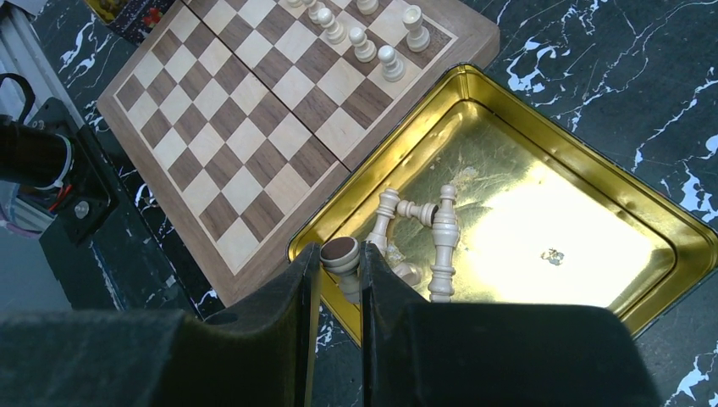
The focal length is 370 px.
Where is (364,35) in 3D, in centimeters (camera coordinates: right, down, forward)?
(0.3, -12.1, 25.8)

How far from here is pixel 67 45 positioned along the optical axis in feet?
1.547

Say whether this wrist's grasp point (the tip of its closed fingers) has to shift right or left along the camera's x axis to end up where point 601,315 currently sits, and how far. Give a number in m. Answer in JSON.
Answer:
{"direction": "right", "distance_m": 0.031}

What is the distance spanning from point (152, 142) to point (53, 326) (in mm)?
362

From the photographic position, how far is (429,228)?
0.853ft

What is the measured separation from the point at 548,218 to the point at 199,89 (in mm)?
309

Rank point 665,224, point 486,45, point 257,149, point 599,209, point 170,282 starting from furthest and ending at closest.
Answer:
point 170,282 > point 257,149 > point 486,45 > point 599,209 > point 665,224

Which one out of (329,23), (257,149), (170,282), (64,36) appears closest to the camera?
(329,23)

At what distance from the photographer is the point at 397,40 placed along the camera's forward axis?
0.274m

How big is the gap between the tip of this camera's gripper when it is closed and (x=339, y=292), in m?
0.102

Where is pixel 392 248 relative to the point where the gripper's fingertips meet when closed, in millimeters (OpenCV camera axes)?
(32, 12, 117)

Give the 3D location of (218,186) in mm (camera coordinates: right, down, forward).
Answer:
(-119, -17, 307)

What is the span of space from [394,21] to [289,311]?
0.261 meters

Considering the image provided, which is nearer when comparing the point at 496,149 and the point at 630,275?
the point at 630,275

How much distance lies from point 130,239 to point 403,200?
28.7cm

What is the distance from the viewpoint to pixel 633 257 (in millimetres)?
215

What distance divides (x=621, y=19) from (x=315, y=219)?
0.809 feet

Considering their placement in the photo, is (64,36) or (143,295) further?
(64,36)

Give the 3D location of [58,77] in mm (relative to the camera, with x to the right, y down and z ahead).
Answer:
(-387, -167, 467)

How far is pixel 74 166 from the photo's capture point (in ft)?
1.331

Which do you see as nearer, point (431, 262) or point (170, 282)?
point (431, 262)

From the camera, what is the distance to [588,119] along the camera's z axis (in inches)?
9.50

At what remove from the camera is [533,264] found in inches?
9.19

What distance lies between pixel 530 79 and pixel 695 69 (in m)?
0.094

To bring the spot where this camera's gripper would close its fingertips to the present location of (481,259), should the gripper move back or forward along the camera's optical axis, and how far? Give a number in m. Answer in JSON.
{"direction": "forward", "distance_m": 0.096}

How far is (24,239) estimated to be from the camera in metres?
0.427

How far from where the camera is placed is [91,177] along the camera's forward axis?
1.307 feet
